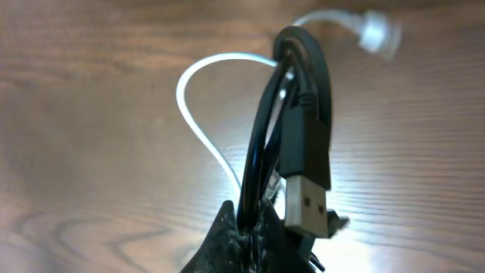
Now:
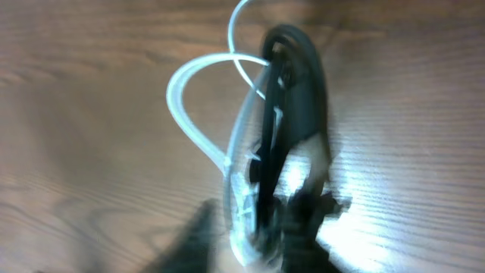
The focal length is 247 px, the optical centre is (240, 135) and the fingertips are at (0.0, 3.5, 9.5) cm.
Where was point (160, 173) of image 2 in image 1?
[129, 180]
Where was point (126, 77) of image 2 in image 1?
[95, 87]
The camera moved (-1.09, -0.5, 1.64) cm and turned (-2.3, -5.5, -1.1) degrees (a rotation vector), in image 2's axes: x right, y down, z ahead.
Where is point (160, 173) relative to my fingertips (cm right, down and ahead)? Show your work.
Same point in image 1: (129, 180)
Lens distortion: small
Corrected for the turn = (129, 180) rotated by (2.3, 5.5, 1.1) degrees = (156, 167)
Parallax in y = 167 − 173 = -6 px, too small to triangulate
Estimated depth ≈ 28.4 cm
Right of the camera = (x − centre x) × depth / focal length = (160 − 240) × 28.4 / 247 = -9.2 cm
Down from the camera = (y − centre y) × depth / focal length = (173 − 135) × 28.4 / 247 = 4.4 cm
From the fingertips = (right, down, depth) − fingertips = (-9.2, 4.4, 28.4) − (0.0, 3.5, 9.5) = (-9.2, 0.9, 18.9) cm
Between the fingers? no
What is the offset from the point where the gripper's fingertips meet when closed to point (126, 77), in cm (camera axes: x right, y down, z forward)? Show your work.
Same point in image 1: (95, 87)
Lens distortion: small
Corrected for the turn = (95, 87) rotated by (2.3, 5.5, 1.1) degrees = (125, 77)
Parallax in x = 125 − 126 = -1 px, too small to triangulate
Estimated depth ≈ 26.9 cm
Right of the camera = (x − centre x) × depth / focal length = (126 − 240) × 26.9 / 247 = -12.4 cm
Down from the camera = (y − centre y) × depth / focal length = (77 − 135) × 26.9 / 247 = -6.3 cm
From the fingertips = (right, down, depth) − fingertips = (-12.4, -6.3, 26.9) − (0.0, 3.5, 9.5) = (-12.4, -9.8, 17.4) cm
Between the fingers? no
